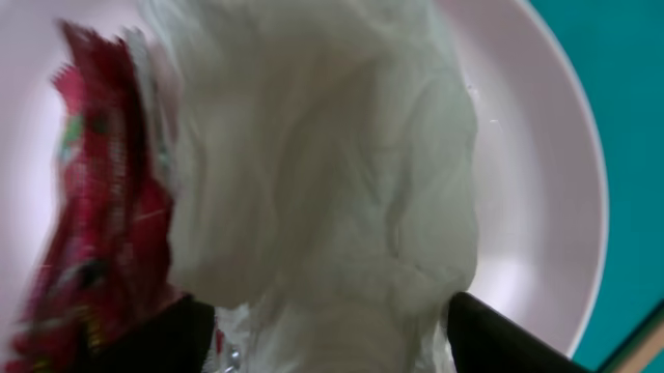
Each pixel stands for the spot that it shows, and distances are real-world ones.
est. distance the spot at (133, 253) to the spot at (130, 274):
0.6 cm
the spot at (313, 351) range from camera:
10.8 cm
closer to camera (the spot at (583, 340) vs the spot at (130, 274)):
the spot at (130, 274)
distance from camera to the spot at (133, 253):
9.5 cm
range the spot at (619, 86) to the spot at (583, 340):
9.3 cm
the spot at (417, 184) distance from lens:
11.0 cm
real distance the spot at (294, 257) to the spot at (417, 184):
4.6 cm
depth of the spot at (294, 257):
10.8 cm
